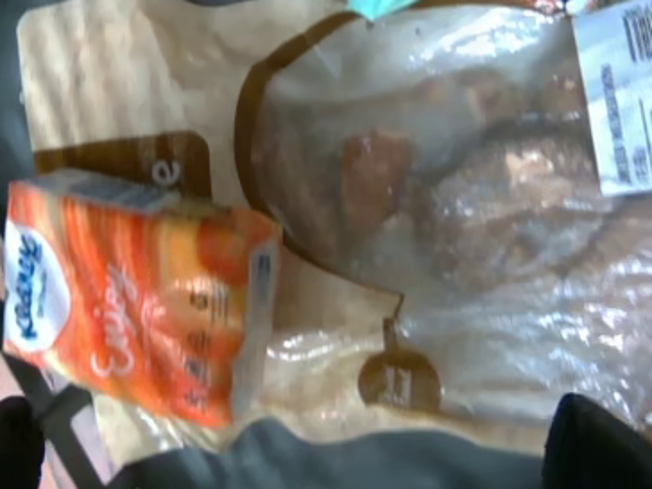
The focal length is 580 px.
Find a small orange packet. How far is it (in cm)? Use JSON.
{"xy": [140, 267], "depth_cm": 14.3}
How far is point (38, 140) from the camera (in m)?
0.19
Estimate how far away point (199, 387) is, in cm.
14.2
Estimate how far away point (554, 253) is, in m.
0.15
